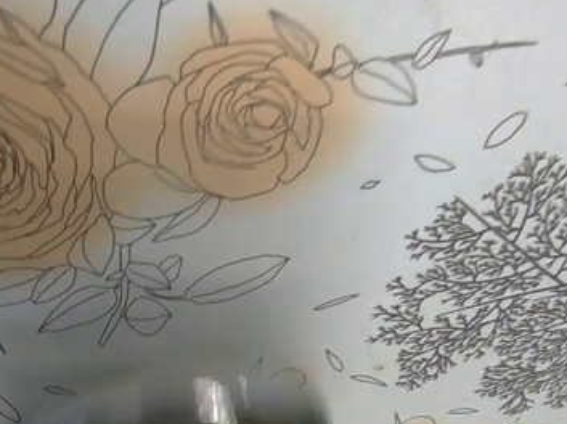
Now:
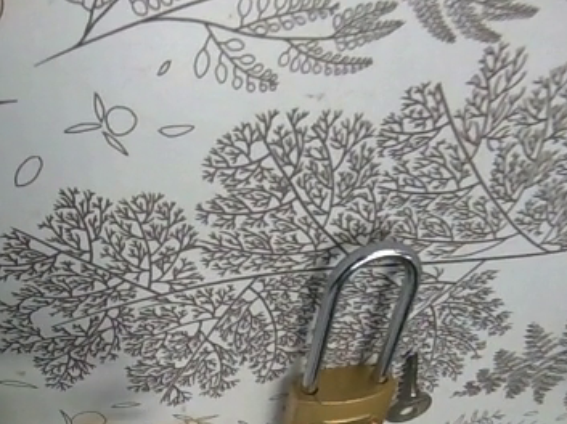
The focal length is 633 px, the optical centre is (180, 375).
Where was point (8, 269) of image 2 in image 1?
[427, 245]
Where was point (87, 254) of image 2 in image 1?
[515, 233]
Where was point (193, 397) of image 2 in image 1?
[534, 406]
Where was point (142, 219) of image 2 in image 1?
out of view
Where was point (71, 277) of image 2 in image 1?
[485, 258]
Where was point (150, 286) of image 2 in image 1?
[558, 274]
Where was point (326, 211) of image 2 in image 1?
out of view
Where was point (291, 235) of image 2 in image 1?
out of view
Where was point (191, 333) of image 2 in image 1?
out of view
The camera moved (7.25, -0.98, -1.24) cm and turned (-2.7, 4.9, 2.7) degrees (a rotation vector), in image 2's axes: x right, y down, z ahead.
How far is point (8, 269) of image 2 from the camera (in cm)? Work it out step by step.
Same point in image 1: (427, 245)
Lens distortion: small
Without the rotation = (427, 245) rotated by (2.7, -4.9, -2.7) degrees = (362, 208)
Disparity in x = 362 − 8 = 354 px
Pixels from centre = 362 − 180 = 182 px
Depth = (focal length × move right − pixels from centre × move ahead) ÷ disparity = (633 × 7.25 − 182 × (-1.24)) ÷ 354 = (4589.25 − (-225.68)) ÷ 354 = 4814.93 ÷ 354 = 13.6 cm
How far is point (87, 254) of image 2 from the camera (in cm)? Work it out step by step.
Same point in image 1: (515, 233)
Lens distortion: small
Without the rotation = (515, 233) rotated by (2.7, -4.9, -2.7) degrees = (445, 194)
Disparity in x = 445 − 87 = 358 px
Pixels from centre = 445 − 180 = 265 px
Depth = (focal length × move right − pixels from centre × move ahead) ÷ disparity = (633 × 7.25 − 265 × (-1.24)) ÷ 358 = (4589.25 − (-328.6)) ÷ 358 = 4917.85 ÷ 358 = 13.7 cm
